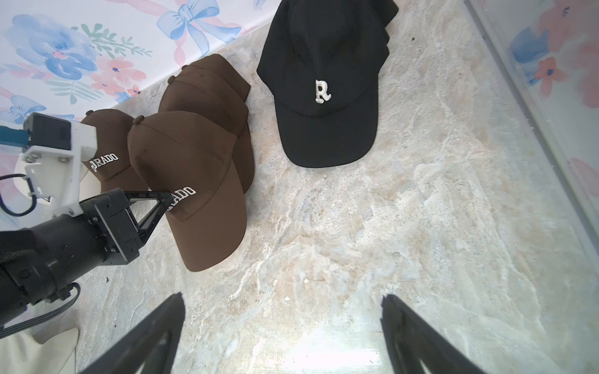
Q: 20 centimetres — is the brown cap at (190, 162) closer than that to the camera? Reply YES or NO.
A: NO
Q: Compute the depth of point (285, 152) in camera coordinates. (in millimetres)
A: 387 millimetres
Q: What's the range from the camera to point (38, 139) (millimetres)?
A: 190 millimetres
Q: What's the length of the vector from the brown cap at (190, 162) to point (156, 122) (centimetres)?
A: 6.3 centimetres
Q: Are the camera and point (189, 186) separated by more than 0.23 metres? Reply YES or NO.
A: YES
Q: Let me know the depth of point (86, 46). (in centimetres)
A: 47.1 centimetres
